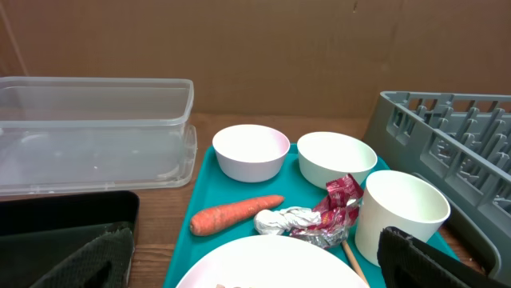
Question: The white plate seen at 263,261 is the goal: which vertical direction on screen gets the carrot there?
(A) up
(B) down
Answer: (B)

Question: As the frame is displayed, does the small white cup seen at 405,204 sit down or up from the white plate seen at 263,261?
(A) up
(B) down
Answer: (A)

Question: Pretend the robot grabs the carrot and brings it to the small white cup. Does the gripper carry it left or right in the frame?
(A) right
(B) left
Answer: (A)

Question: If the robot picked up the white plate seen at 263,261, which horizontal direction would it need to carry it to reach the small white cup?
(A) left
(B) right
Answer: (B)

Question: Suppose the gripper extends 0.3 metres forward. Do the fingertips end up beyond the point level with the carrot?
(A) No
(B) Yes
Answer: (B)

